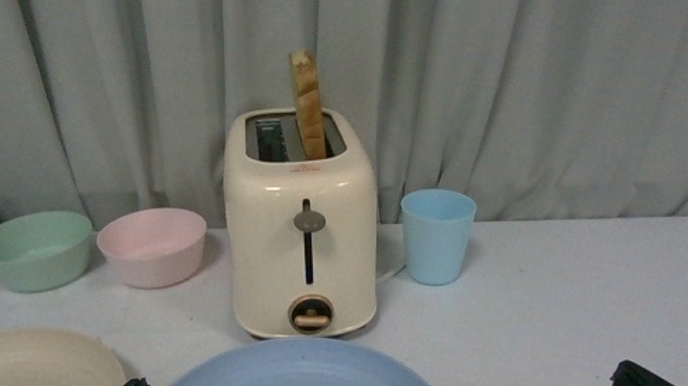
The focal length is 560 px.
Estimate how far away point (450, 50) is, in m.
0.588
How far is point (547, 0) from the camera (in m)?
0.571
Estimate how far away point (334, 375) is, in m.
0.473
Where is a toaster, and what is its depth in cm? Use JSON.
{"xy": [301, 213], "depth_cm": 44.3}
